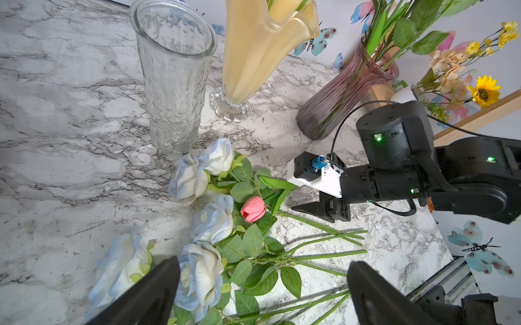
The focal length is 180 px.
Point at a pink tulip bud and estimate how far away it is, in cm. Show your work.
Location: (254, 208)
Endpoints: (243, 216), (264, 202)
Size in the image = sqrt((264 - 243)^2 + (216 - 202)^2) = 25 px
Physical size ≈ 3.9 cm
Distance = focal length * physical size / size in the image = 180 * 3.9 / 25 = 28.1 cm
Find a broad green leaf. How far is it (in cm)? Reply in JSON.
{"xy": [290, 275], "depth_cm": 29.5}
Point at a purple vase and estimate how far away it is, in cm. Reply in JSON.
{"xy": [328, 107], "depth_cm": 39.5}
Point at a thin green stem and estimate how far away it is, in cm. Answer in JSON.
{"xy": [326, 314], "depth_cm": 31.4}
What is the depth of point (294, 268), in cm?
34.1
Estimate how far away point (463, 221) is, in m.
0.579
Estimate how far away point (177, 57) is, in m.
0.168
